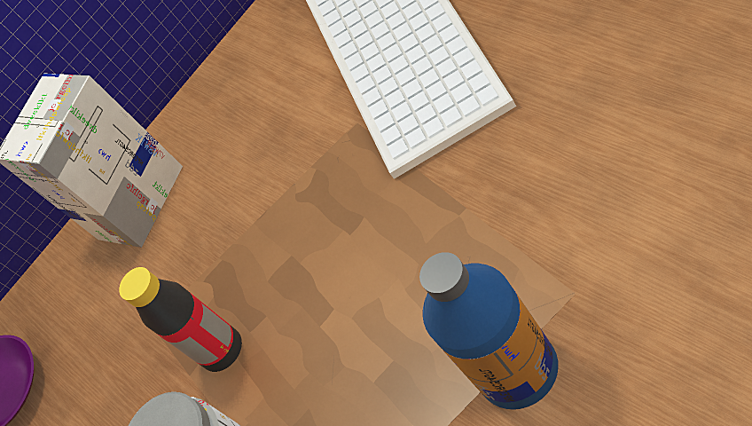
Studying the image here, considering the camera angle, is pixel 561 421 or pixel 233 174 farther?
pixel 233 174

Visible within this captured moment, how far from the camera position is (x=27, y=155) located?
3.014 ft

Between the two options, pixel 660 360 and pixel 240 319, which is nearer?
pixel 660 360

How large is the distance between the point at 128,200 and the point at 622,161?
48.3 cm

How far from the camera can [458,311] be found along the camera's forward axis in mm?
664

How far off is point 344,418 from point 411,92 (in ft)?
1.044

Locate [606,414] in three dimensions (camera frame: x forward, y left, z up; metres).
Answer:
(0.732, -0.168, -0.147)

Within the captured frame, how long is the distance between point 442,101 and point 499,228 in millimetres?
148

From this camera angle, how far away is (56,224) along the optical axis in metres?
1.329

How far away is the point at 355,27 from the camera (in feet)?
3.403

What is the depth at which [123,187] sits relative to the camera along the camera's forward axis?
996 mm

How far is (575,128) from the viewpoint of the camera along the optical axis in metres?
0.875

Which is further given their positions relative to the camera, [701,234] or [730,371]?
[701,234]

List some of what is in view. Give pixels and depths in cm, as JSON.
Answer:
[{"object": "box", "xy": [90, 159], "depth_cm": 95.6}]

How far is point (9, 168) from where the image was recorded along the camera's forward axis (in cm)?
95.0

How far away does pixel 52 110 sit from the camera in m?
0.939

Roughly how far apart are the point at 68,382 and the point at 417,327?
1.199 feet

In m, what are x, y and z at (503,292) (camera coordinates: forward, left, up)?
(0.679, -0.086, -0.054)
